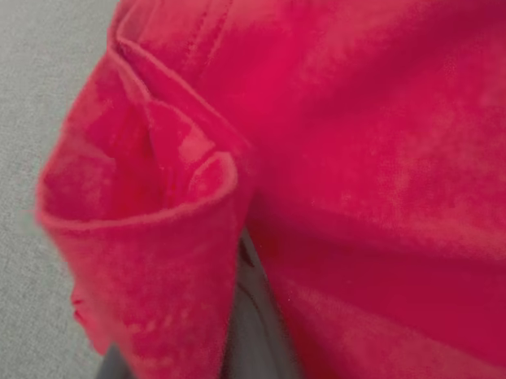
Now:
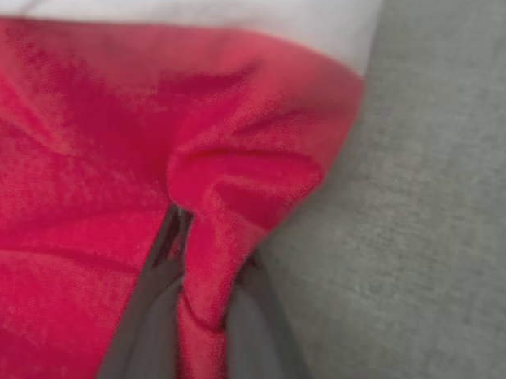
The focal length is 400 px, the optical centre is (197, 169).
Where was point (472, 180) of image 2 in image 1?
out of view
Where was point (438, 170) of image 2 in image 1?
out of view
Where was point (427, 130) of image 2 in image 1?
out of view
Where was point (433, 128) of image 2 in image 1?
out of view
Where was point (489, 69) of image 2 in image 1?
out of view
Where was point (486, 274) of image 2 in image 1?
out of view
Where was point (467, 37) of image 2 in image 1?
out of view
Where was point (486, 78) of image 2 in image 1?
out of view
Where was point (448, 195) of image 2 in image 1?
out of view
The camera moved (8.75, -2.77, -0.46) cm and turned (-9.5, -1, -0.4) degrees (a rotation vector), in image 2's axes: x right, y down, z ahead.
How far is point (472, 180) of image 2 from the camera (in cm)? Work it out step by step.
In image 1: out of view, so can't triangulate
Depth ≈ 7.6 cm
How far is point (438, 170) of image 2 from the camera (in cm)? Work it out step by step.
In image 1: out of view, so can't triangulate
Depth ≈ 8.0 cm
